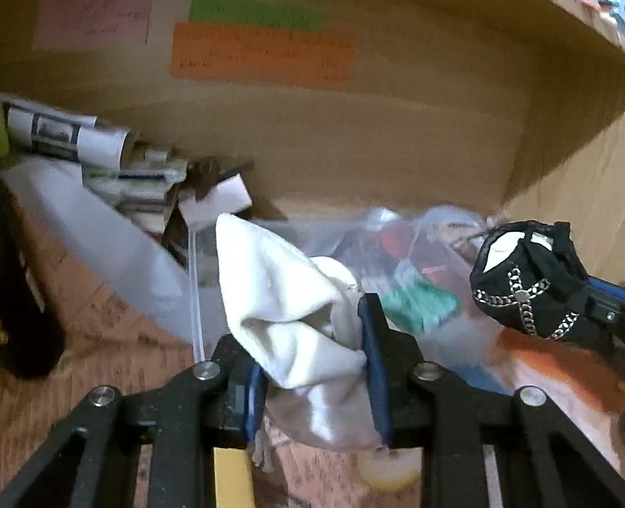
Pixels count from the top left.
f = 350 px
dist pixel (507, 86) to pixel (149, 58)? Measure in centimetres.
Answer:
~48.6 cm
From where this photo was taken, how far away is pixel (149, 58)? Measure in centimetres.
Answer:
~30.4 cm
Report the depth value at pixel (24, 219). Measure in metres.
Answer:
~0.196 m
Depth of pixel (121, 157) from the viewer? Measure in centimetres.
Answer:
~24.5 cm
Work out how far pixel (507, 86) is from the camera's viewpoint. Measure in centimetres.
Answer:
~42.1 cm
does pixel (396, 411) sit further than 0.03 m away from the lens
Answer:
Yep
